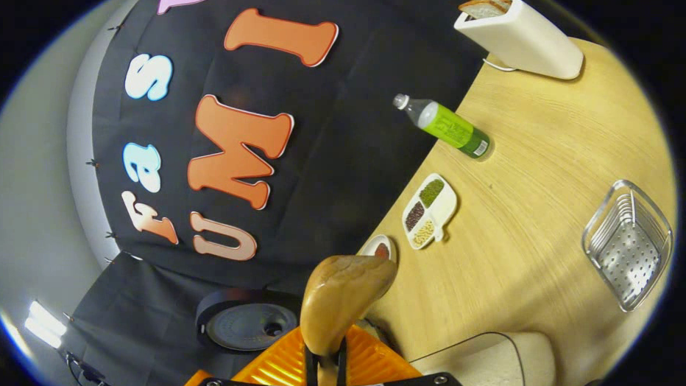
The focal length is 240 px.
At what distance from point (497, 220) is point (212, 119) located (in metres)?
0.737

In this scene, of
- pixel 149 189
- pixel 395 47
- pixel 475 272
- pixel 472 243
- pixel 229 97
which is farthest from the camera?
pixel 149 189

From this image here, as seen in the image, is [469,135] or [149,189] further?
[149,189]

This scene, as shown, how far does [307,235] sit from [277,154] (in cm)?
34.6

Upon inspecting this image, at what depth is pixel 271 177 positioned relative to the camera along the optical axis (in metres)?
0.691

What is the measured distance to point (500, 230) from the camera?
0.312m

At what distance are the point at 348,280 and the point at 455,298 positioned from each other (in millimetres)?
355

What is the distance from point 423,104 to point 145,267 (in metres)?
1.502

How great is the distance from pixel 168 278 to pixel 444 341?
1.306m

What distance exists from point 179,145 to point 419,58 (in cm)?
76.0

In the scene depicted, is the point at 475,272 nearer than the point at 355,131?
Yes

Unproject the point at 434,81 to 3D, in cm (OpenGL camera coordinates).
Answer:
(24.5, 33.7, -52.8)

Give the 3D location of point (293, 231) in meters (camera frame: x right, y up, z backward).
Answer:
(-0.174, -0.153, -0.806)

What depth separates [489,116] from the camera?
42.4 centimetres

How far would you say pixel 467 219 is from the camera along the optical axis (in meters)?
0.404

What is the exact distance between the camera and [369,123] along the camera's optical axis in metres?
0.604

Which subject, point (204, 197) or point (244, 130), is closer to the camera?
point (244, 130)

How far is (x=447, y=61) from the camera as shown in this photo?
0.492 meters

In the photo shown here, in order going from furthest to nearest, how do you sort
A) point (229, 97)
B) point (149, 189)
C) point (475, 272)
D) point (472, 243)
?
1. point (149, 189)
2. point (229, 97)
3. point (472, 243)
4. point (475, 272)

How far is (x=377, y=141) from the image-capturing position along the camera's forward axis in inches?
24.86

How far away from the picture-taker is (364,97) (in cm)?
56.5

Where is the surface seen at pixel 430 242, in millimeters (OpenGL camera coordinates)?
(197, -120, -490)

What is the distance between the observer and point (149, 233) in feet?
2.749
